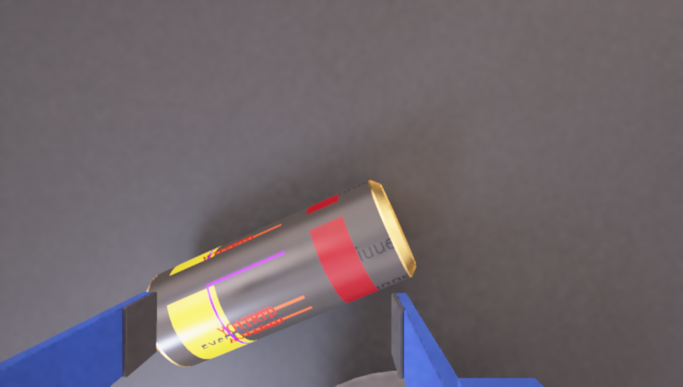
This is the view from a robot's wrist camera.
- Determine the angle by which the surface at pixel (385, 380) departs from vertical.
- ~13 deg
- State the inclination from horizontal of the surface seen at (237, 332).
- ~31 deg
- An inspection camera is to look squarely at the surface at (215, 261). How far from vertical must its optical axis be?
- ~56 deg
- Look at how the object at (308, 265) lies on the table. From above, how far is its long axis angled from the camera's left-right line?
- ~24 deg
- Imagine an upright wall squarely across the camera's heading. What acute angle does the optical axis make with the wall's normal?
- ~82 deg
